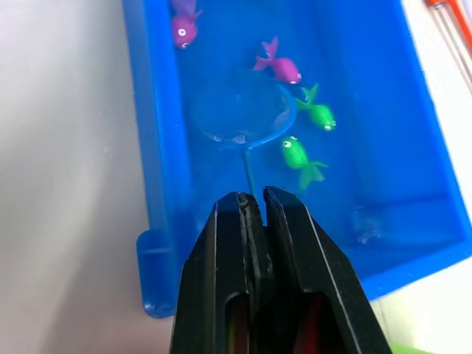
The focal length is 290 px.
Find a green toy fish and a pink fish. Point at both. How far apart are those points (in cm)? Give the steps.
Green toy fish: pixel (293, 153), depth ≈ 19.9 cm
Pink fish: pixel (285, 70), depth ≈ 20.5 cm
Difference across the image ≈ 5.9 cm
Depth difference = 20.5 − 19.9 = 0.6 cm
Distance = √(difference across the image² + depth difference²) = √(5.9² + 0.6²) = 5.9 cm
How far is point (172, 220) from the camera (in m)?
0.098
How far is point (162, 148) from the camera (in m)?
0.105
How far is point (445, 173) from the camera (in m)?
0.185
